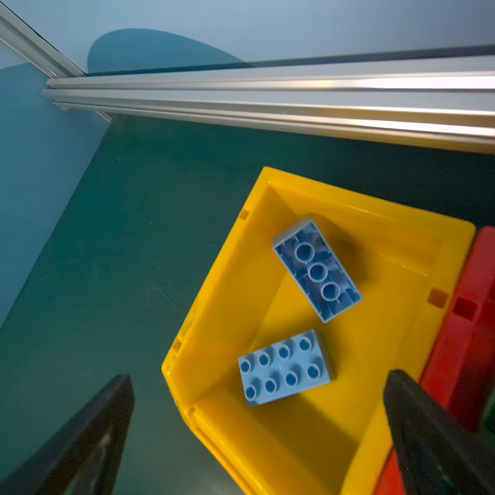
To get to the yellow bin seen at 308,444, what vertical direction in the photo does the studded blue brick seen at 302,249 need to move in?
down
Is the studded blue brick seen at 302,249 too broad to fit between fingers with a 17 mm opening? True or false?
true
